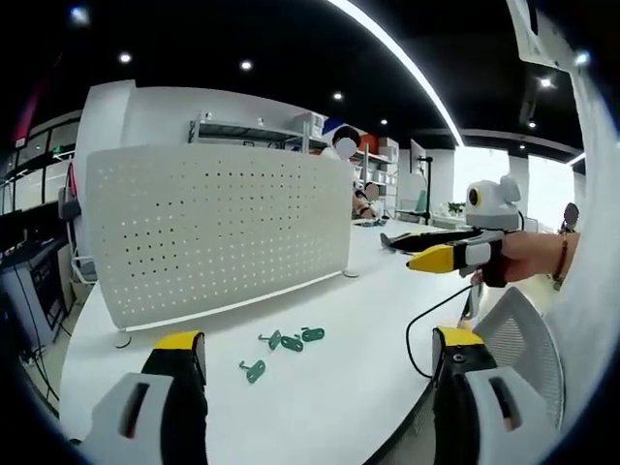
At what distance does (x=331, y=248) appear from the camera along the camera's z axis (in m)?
0.638

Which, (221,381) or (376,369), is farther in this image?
(376,369)

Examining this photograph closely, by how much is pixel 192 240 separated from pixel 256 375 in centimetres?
27.8

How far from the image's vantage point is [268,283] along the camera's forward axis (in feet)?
1.658

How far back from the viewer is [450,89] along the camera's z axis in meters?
2.125

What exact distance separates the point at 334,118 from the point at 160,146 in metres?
4.221

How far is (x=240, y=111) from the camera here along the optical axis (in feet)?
8.190

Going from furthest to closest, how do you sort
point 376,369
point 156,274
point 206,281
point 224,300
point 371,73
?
point 371,73 > point 224,300 > point 206,281 > point 156,274 > point 376,369

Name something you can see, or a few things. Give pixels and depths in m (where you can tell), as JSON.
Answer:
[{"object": "perforated mounting plate", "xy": [213, 232], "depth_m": 0.387}, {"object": "black cable", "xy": [408, 328]}, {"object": "green hooks", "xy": [286, 345], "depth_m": 0.333}, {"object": "white table", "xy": [320, 407], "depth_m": 0.208}]

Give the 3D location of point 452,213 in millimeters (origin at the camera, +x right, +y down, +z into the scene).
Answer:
(2583, -440, 3193)

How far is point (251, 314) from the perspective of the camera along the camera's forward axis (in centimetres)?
42.9

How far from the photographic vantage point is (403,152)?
188.90 inches

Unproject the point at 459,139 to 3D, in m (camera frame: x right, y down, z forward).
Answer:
(3.403, -2.283, 3.521)

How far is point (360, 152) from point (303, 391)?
394.0cm

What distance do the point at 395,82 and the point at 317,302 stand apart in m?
3.608

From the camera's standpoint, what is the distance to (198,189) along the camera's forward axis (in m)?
0.347

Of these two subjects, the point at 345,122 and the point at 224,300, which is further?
the point at 345,122

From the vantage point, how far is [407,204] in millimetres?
4598
